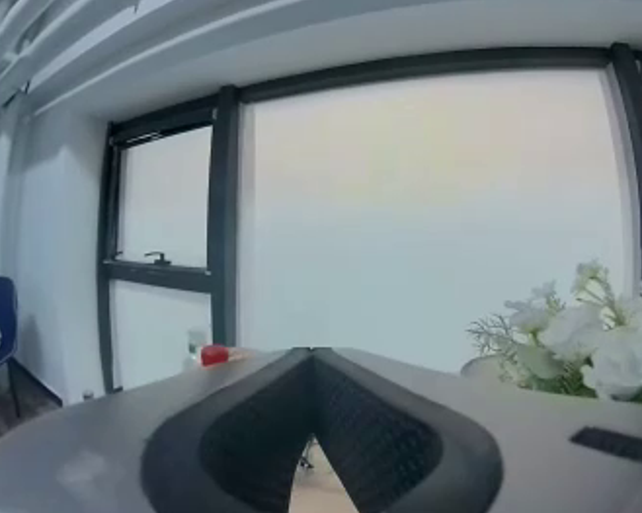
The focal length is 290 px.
Give the depth of the spot at pixel column 574, row 264 relative to the camera.
(1) 34.5 inches (2) 10.3 inches (3) 63.2 inches (4) 18.8 inches
Answer: (1) 34.5 inches
Tell me the distance from the camera to the spot at pixel column 313, row 147.
(1) 23.2 inches (2) 44.1 inches
Answer: (2) 44.1 inches
distance camera the spot at pixel column 401, row 266
(1) 19.0 inches (2) 41.7 inches
Answer: (2) 41.7 inches
